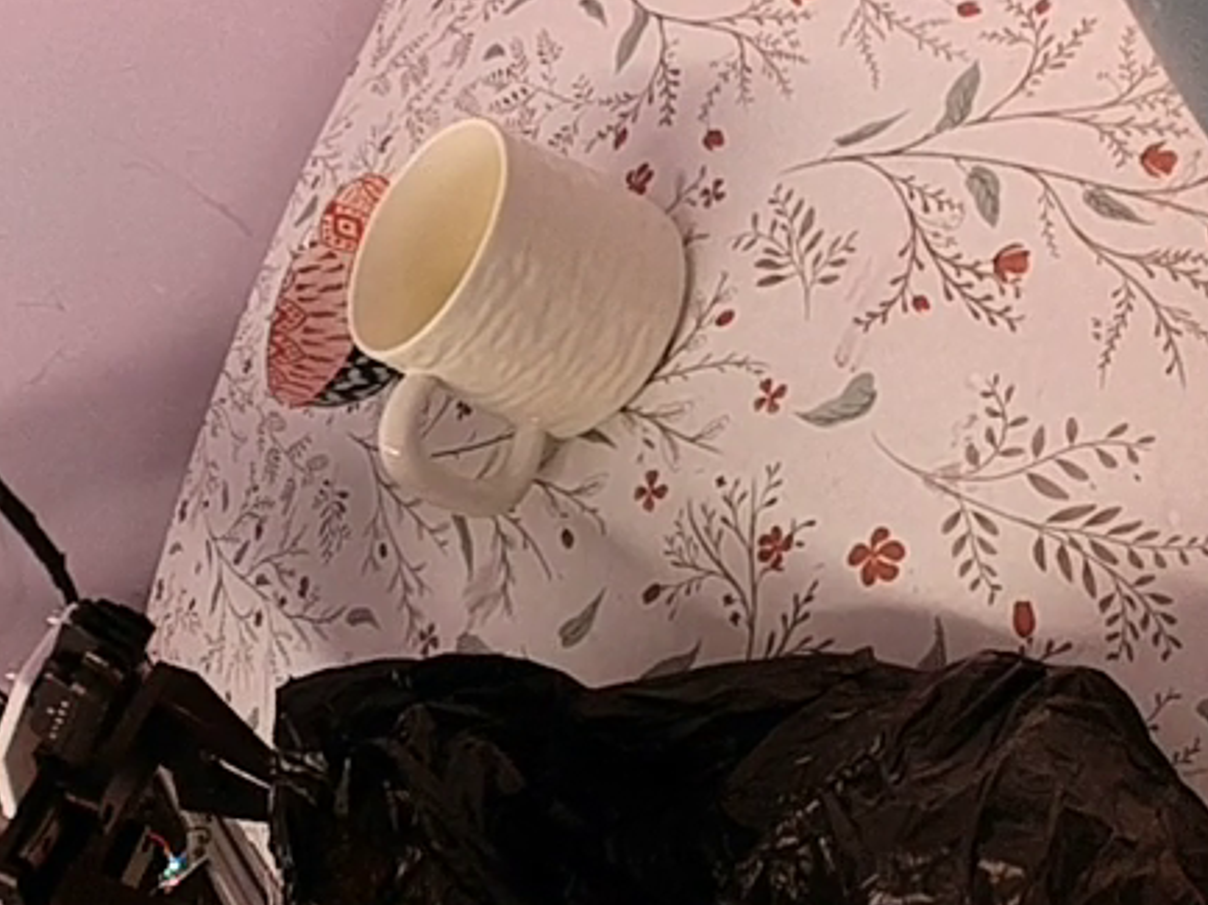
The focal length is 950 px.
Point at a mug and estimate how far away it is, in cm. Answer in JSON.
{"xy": [505, 268], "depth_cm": 27.5}
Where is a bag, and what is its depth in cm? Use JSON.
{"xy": [919, 853], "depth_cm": 13.0}
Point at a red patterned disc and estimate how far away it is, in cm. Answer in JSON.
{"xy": [321, 296], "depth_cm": 45.2}
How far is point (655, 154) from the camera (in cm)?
35.9
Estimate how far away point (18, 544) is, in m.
0.610
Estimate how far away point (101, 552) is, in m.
0.667
